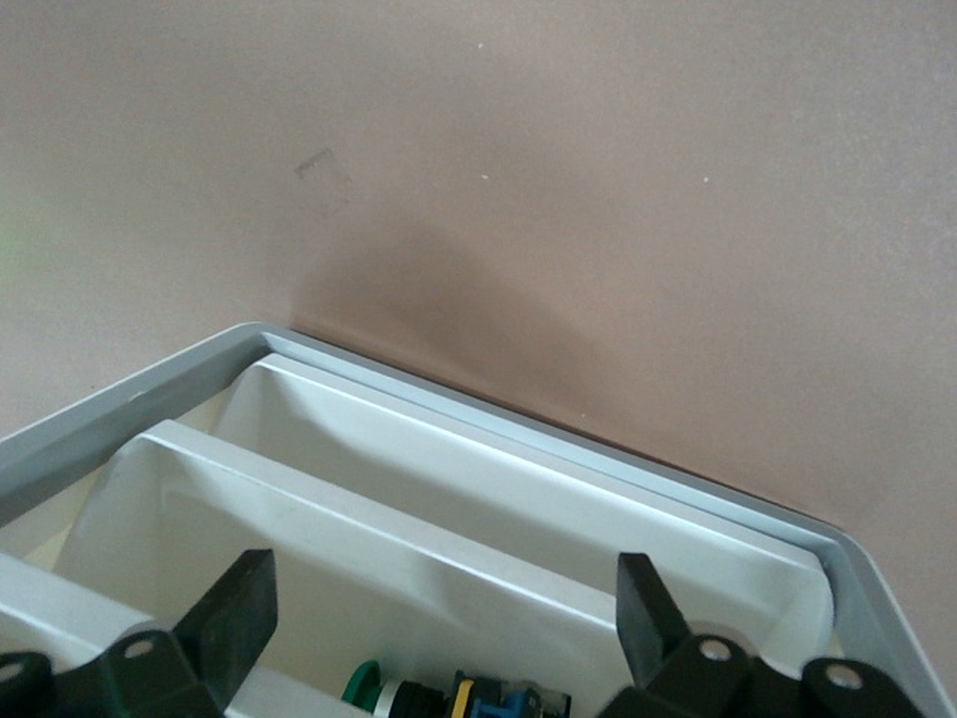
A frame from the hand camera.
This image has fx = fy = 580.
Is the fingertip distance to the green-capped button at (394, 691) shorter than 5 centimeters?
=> no
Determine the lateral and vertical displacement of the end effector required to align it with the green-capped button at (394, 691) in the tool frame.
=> left by 2.1 centimeters, then down by 5.4 centimeters
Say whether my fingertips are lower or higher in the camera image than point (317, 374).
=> lower
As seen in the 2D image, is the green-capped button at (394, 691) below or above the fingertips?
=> below
